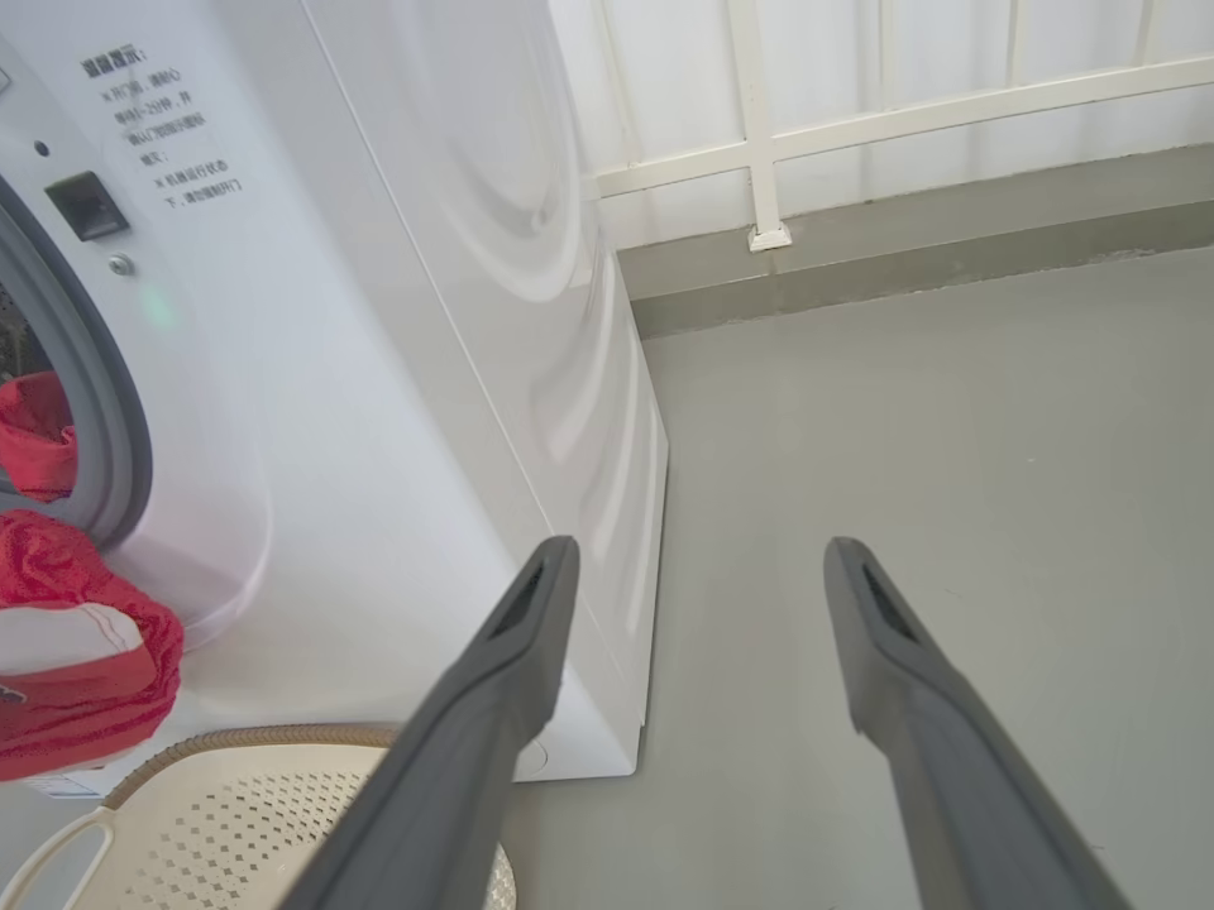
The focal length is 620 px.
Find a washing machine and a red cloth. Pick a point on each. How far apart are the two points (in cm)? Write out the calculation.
Washing machine: pixel (252, 216), depth ≈ 19.8 cm
Red cloth: pixel (20, 431), depth ≈ 36.1 cm
Difference in the image plane ≈ 27.0 cm
Depth difference = 36.1 - 19.8 = 16.3 cm
Straight-line distance = √(difference in the image plane² + depth difference²) = √(27.0² + 16.3²) = 31.5 cm
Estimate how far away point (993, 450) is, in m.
0.650
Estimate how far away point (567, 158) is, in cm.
48.7
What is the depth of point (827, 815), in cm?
42.1
